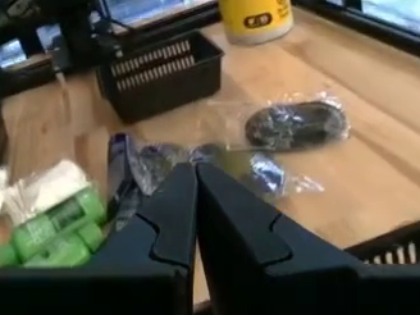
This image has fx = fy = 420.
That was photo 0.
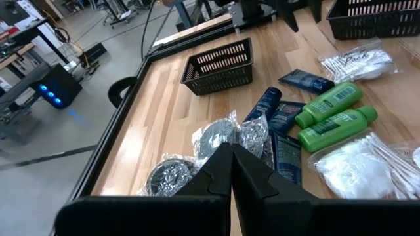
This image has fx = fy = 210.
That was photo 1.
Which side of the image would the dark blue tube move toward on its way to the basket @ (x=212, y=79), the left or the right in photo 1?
left
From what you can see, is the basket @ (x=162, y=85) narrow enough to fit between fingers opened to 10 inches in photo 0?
yes
